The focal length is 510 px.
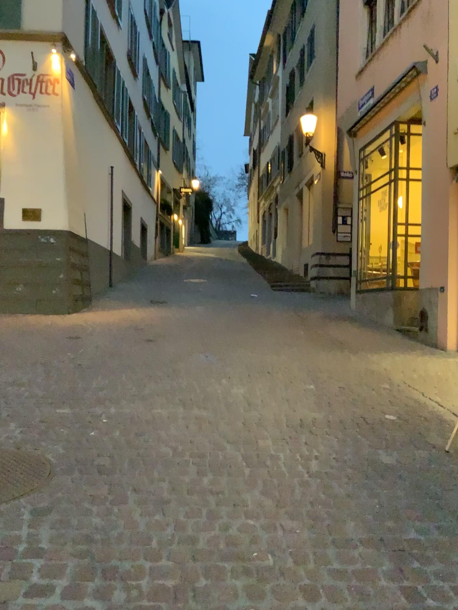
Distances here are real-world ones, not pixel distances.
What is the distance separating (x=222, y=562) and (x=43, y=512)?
0.87 metres

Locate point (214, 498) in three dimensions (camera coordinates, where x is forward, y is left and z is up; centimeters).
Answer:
(251, 7, -99)

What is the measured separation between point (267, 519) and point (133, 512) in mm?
616

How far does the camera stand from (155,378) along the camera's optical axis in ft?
15.2

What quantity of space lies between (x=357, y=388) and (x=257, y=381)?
2.98 ft

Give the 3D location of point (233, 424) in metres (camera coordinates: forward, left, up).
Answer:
(3.56, -0.04, -0.89)

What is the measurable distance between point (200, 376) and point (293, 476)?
7.04ft

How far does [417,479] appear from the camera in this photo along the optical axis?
9.37 ft

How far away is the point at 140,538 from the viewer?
2.12m

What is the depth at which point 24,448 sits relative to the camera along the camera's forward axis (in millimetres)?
2959

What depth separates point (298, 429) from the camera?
353 centimetres

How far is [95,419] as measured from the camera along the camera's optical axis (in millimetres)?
3512

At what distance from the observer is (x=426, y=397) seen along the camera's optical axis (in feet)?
14.3

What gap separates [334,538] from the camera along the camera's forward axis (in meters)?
2.23

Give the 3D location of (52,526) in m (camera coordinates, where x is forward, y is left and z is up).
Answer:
(2.19, 0.76, -0.99)

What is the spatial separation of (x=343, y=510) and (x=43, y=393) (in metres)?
2.58

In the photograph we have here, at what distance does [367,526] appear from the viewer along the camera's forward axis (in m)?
2.34
